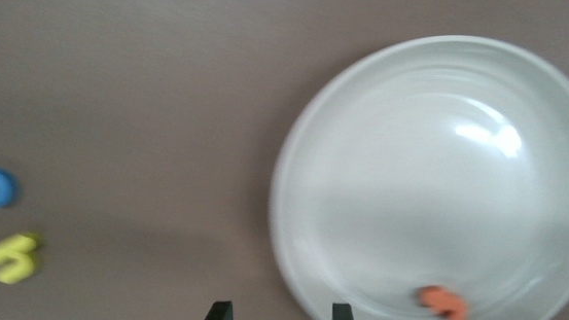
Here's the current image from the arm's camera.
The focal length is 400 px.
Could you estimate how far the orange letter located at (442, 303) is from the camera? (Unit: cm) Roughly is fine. 26 cm
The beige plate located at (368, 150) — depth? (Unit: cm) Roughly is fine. 24 cm
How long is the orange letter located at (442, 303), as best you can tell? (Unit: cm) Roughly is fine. 4 cm
